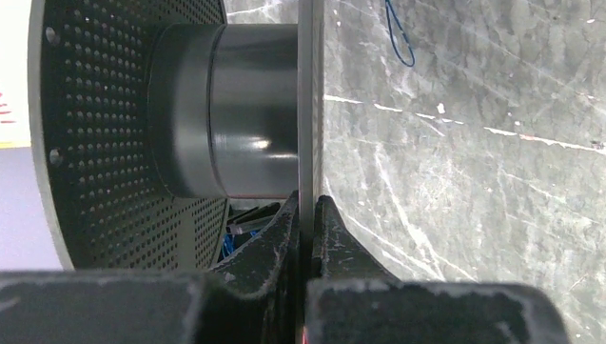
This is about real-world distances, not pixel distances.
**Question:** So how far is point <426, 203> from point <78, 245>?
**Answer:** Roughly 29.9 cm

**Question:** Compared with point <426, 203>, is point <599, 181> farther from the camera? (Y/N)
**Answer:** N

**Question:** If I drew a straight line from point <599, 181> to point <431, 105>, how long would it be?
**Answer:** Roughly 13.4 cm

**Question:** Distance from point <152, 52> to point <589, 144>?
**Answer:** Roughly 28.0 cm

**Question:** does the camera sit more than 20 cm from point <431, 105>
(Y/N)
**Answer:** Y

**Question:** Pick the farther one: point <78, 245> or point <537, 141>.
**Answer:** Point <537, 141>

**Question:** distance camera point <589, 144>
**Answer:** Roughly 26.9 cm

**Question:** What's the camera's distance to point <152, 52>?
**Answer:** Roughly 15.3 cm

